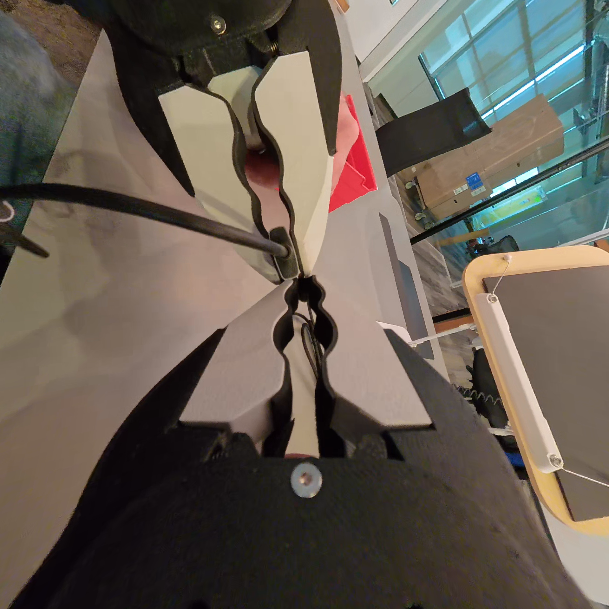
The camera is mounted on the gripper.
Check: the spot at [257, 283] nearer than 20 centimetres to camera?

nope

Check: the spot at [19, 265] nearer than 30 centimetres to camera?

yep

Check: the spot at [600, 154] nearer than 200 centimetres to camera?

nope

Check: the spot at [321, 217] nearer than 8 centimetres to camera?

nope

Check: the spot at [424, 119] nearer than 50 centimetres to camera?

nope

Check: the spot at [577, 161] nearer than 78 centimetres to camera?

nope

